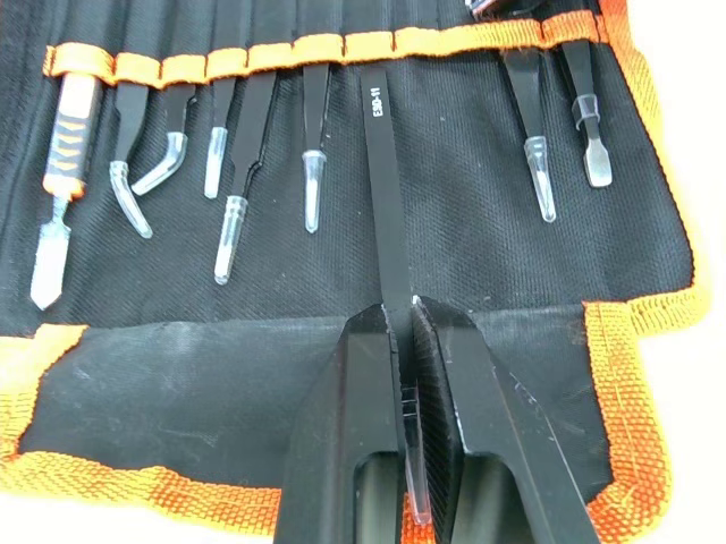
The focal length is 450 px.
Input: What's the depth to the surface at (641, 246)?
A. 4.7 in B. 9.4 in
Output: A
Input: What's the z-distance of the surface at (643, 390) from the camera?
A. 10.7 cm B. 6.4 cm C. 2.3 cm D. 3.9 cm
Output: A
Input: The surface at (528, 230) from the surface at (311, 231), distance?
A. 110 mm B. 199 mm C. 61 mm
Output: C
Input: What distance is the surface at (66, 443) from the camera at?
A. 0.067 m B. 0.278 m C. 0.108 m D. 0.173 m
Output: C
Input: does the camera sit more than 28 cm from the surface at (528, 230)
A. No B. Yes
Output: A
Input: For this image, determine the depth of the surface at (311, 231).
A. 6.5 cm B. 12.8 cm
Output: B
